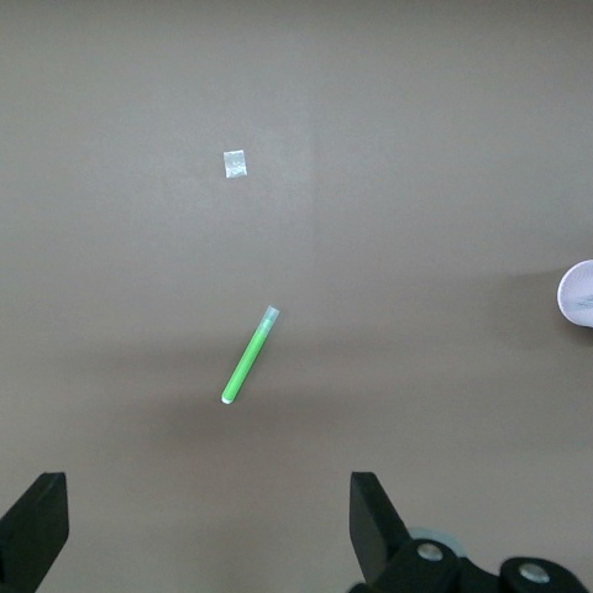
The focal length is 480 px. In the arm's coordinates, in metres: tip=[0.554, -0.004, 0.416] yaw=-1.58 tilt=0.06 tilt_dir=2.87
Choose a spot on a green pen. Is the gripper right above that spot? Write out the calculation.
Green pen: at (248, 357)
Spot straight below the gripper: (237, 300)
Gap right in the picture ~ 0.013 m
Gap up in the picture ~ -0.068 m
Picture right, in the arm's axes = (cos(yaw), sin(yaw)) = (cos(-1.58), sin(-1.58)) = (-0.009, -1.000)
Picture up, in the arm's axes = (-sin(yaw), cos(yaw)) = (1.000, -0.009)
Move = gap right * picture right + gap up * picture up = 0.013 * (-0.009, -1.000) + (-0.068) * (1.000, -0.009) = (-0.068, -0.012) m
Target = tip + move = (0.554, -0.004) + (-0.068, -0.012) = (0.486, -0.016) m
Length of the move = sqrt((-0.068)**2 + (-0.012)**2) = 0.069 m
Lined up (within 0.02 m)? 0.069 >= 0.02, so no
